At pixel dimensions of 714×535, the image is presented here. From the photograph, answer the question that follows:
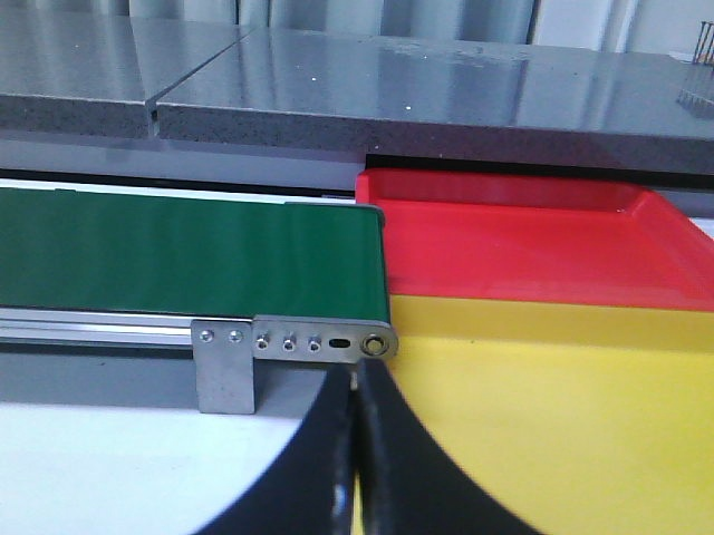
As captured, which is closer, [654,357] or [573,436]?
[573,436]

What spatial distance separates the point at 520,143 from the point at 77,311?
1.463 ft

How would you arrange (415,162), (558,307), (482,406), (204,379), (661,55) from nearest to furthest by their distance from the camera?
(204,379), (482,406), (558,307), (415,162), (661,55)

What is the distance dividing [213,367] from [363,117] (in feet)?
1.10

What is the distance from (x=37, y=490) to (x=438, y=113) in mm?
486

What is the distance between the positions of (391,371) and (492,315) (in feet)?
0.29

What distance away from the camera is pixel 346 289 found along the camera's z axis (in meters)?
0.33

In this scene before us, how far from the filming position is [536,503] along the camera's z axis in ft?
0.94

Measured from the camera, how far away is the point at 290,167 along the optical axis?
1.991 ft

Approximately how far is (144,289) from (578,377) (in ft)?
0.94

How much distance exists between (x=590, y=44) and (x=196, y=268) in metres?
1.06

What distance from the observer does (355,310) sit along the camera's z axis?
312 millimetres

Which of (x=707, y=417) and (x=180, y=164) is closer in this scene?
(x=707, y=417)

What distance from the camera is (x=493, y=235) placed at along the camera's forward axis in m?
0.55

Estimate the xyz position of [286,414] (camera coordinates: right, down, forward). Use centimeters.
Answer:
(-4.1, 9.7, 33.5)

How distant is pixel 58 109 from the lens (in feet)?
1.84

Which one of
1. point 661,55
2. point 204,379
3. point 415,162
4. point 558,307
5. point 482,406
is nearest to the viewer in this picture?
point 204,379

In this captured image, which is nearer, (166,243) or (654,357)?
(166,243)

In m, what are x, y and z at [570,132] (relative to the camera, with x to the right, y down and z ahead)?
(0.222, -0.125, 0.565)

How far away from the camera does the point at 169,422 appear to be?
1.061 ft

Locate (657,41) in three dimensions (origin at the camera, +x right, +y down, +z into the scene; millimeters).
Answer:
(610, -427, 1112)

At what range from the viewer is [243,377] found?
1.043 feet

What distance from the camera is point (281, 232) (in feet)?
1.28
